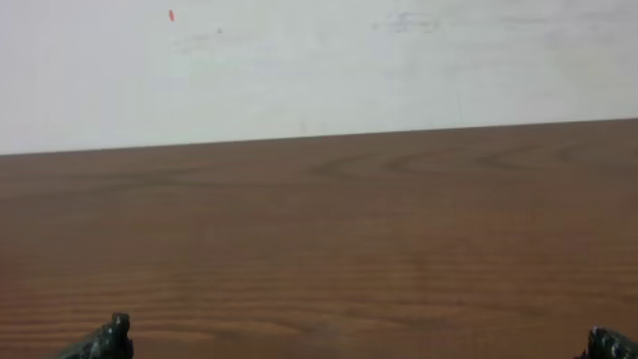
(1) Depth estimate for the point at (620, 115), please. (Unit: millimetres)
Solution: around 600 millimetres
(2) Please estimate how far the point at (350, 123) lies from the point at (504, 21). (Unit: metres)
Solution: around 0.238 metres
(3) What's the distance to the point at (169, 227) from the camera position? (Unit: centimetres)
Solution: around 46.2 centimetres
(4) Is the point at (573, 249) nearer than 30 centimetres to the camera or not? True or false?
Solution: false
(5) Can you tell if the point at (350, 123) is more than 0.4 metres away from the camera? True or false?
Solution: true
